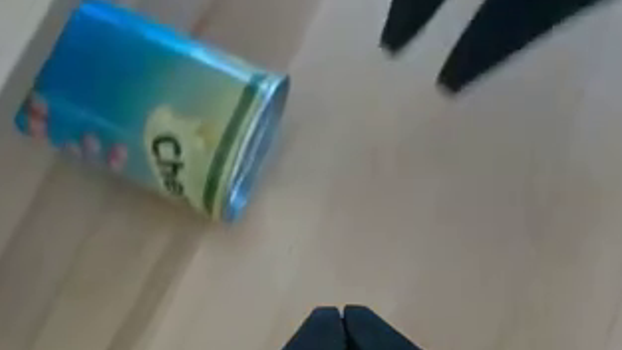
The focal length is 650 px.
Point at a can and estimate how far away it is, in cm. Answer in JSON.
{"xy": [148, 104], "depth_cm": 24.9}
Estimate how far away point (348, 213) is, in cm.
30.3
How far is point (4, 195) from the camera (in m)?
0.299
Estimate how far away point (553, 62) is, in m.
0.325
